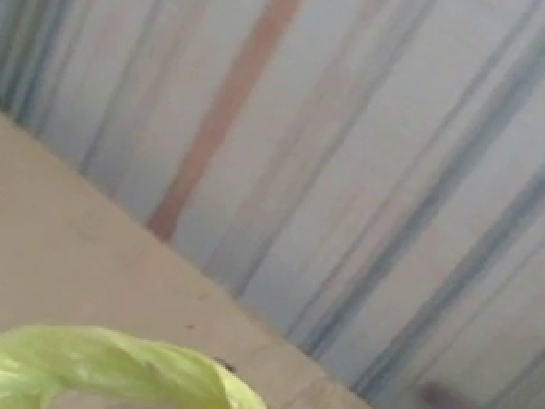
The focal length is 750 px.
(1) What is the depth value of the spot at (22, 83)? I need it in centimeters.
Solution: 87.7 cm, roughly.
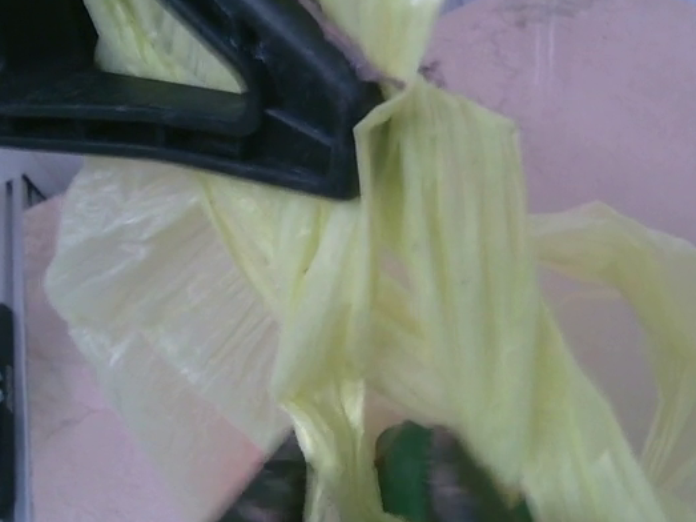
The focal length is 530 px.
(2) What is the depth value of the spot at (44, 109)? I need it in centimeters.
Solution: 8.0 cm, roughly.
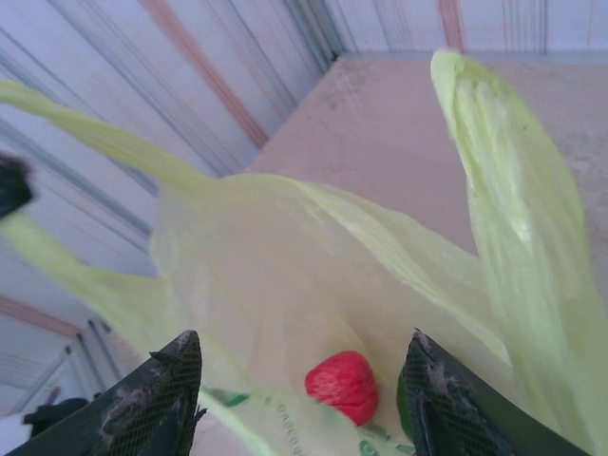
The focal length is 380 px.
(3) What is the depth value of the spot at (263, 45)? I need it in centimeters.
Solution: 74.5 cm, roughly.
